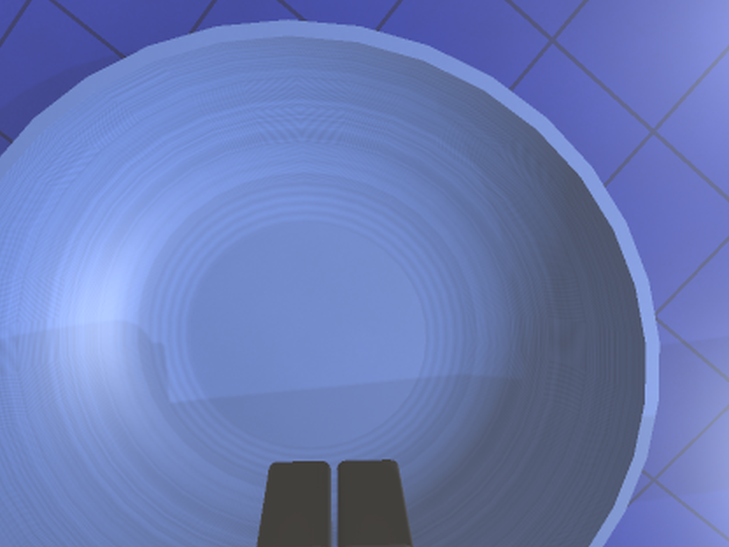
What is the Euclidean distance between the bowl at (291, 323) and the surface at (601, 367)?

About 3.2 inches.

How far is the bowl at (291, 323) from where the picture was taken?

About 8.3 inches.

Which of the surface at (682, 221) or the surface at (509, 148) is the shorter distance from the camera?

The surface at (509, 148).

